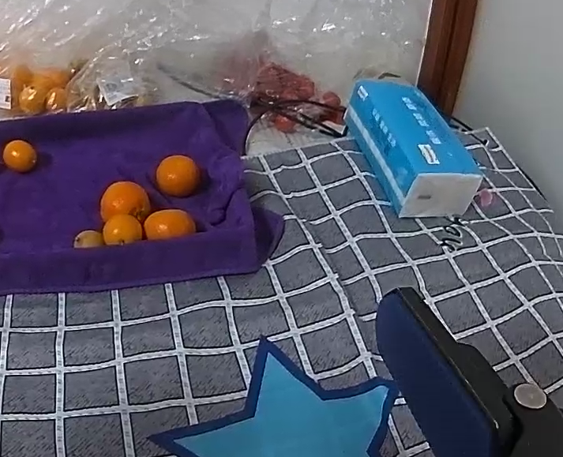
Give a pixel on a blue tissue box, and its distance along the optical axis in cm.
x=410, y=156, 43.3 centimetres

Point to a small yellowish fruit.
x=88, y=238

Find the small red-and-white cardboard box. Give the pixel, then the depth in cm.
No small red-and-white cardboard box in this image.

